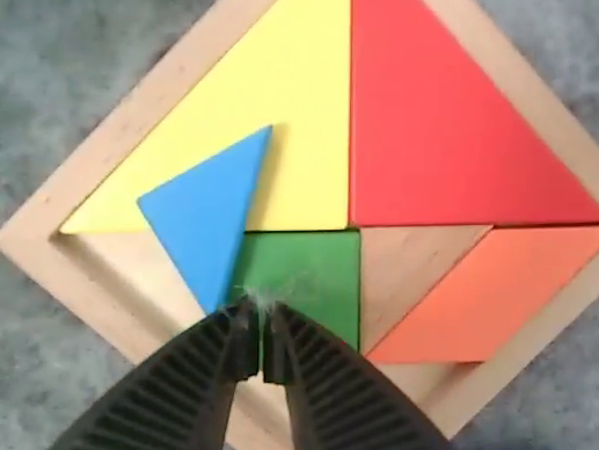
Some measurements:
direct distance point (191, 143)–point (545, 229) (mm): 92
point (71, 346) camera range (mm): 139
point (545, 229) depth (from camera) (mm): 138
